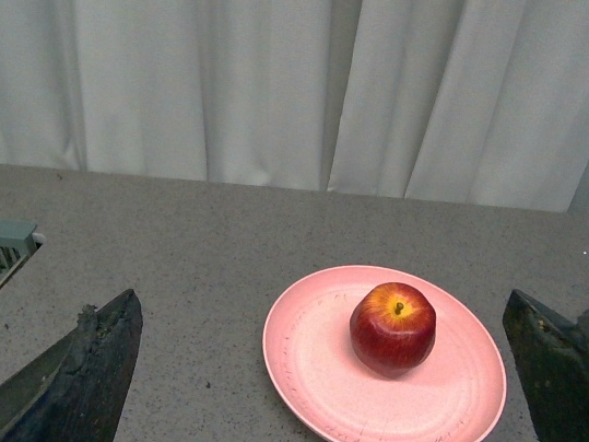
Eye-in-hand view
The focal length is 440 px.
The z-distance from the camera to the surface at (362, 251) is 597 mm.
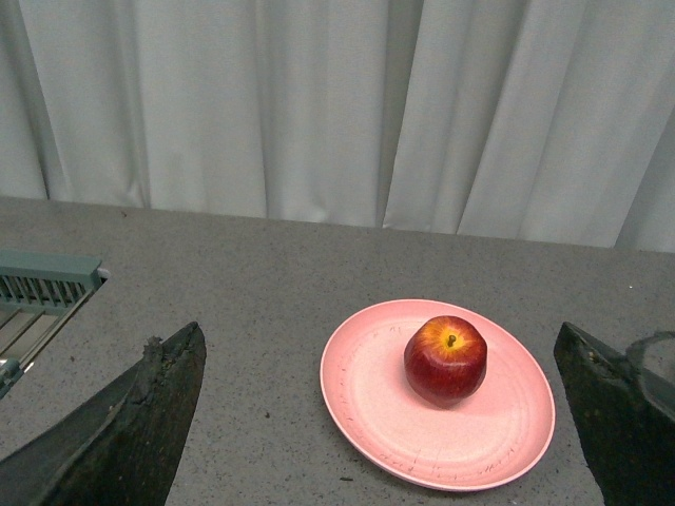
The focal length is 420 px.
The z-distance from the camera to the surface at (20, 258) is 599 mm.
